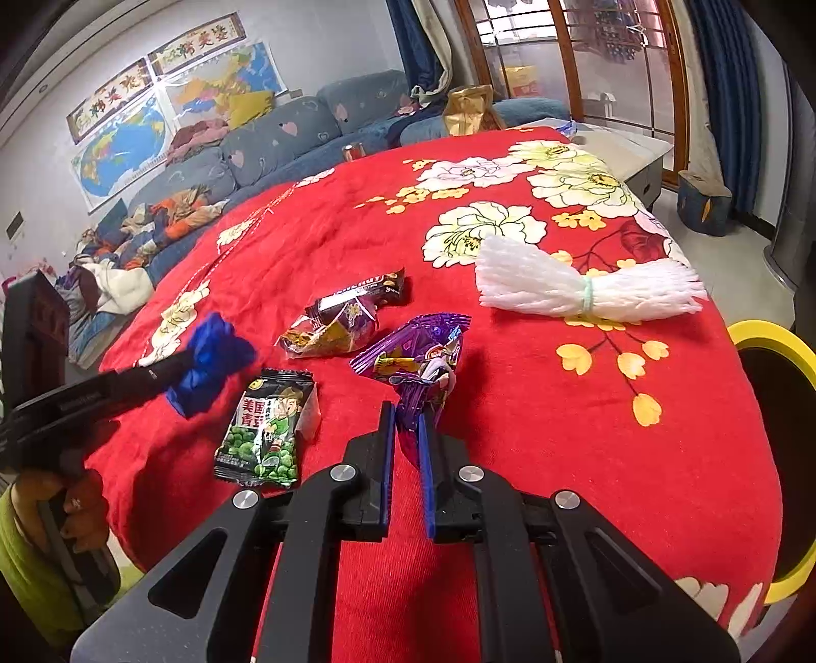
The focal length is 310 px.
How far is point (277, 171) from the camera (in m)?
1.85
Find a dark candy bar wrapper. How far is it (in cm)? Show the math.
Position in the image: (386, 288)
Endpoints: (306, 314), (404, 284)
Size in pixels = √((404 − 306)² + (314 − 284)²) = 102 px
Actual size ≈ 7.8 cm
Depth = focal length × actual size / size in pixels = 310 × 7.8 / 102 = 23.7 cm
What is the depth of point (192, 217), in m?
1.44
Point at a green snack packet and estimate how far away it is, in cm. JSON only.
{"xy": [276, 408], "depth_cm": 17.0}
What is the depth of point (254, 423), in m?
0.17
